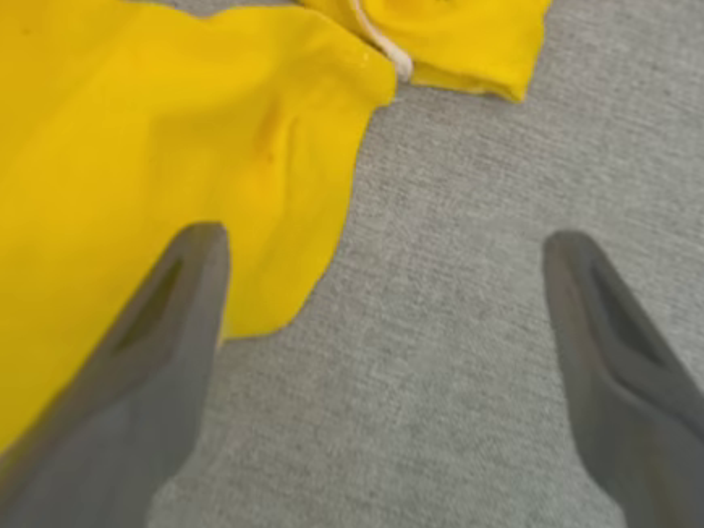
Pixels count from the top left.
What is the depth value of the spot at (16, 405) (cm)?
Around 12.7 centimetres.
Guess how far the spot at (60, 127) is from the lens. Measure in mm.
Roughly 125 millimetres.
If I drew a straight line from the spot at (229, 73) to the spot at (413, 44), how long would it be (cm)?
It's about 4.8 centimetres.
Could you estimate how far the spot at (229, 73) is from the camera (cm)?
Looks like 13.6 centimetres.
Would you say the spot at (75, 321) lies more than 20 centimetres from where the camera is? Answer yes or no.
no
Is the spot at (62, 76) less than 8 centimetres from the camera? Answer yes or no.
no
